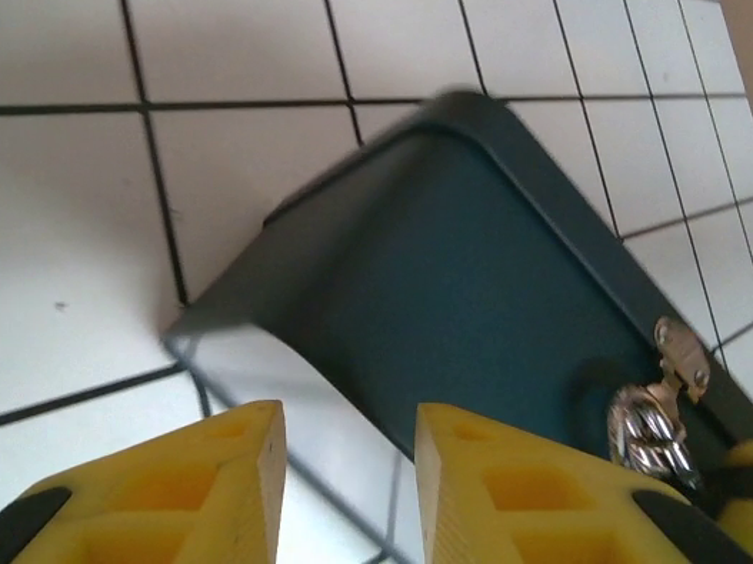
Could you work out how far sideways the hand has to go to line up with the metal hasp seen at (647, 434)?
65 millimeters right to line up with the metal hasp seen at (647, 434).

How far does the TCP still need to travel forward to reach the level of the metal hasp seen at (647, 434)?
That'd be 20 millimeters.

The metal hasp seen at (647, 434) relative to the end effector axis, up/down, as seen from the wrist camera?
Move 23 millimeters down.

